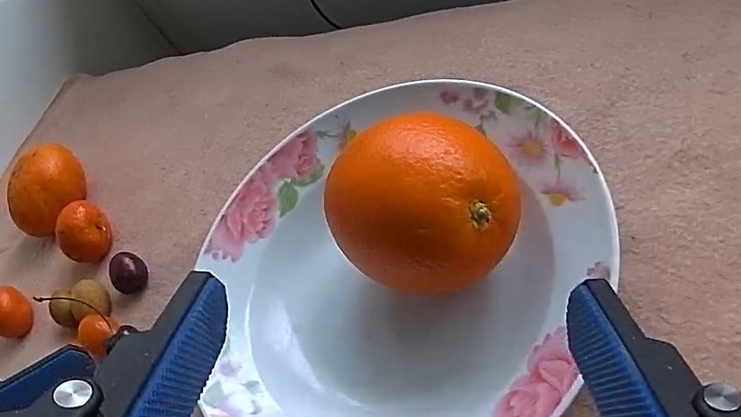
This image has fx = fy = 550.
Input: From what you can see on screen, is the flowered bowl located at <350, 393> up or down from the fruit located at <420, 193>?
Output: down
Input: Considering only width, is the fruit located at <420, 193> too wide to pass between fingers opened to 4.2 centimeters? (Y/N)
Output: Y
